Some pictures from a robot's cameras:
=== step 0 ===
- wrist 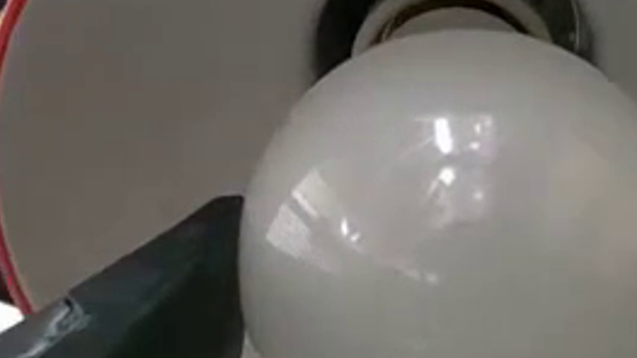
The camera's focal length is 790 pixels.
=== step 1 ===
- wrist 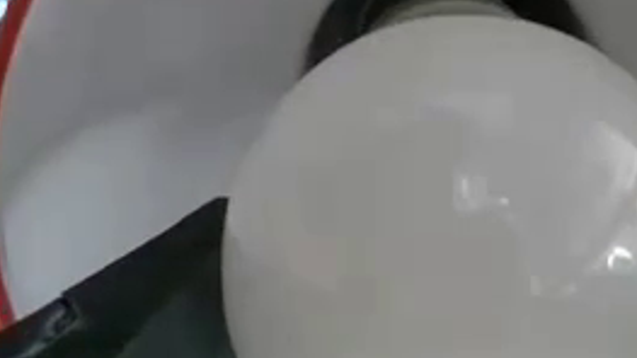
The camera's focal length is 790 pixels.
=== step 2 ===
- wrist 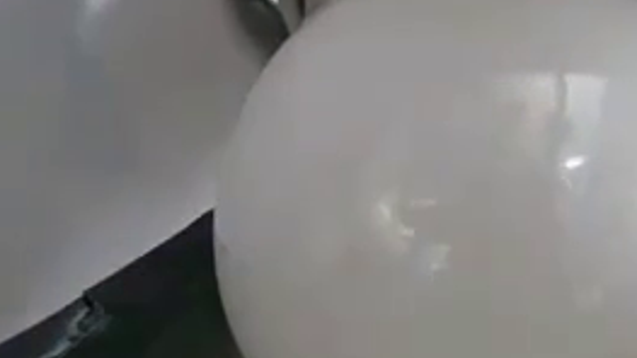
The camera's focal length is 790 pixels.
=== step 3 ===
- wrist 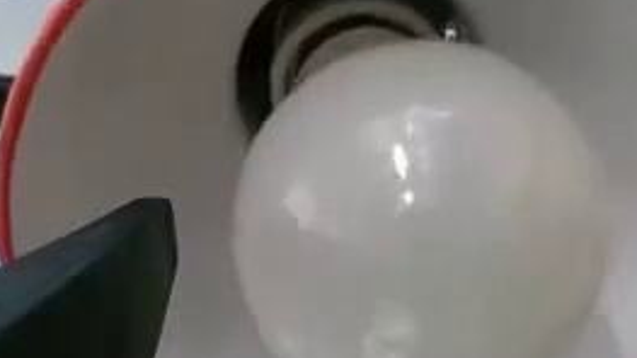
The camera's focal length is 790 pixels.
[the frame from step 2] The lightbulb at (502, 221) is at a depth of 2.7 inches.
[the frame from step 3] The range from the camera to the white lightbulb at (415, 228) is 4.8 inches.
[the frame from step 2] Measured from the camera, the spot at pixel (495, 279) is 2.7 inches away.
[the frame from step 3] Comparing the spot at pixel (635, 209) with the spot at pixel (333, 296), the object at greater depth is the spot at pixel (635, 209).
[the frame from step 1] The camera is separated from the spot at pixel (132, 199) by 5.3 inches.
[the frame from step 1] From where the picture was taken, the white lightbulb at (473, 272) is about 3.1 inches away.
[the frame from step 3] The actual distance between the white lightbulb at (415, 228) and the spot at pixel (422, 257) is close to 0.2 inches.
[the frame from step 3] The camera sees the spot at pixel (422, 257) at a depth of 4.8 inches.
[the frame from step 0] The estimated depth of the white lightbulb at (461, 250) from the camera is 3.4 inches.
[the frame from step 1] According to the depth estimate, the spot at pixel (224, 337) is 3.7 inches from the camera.
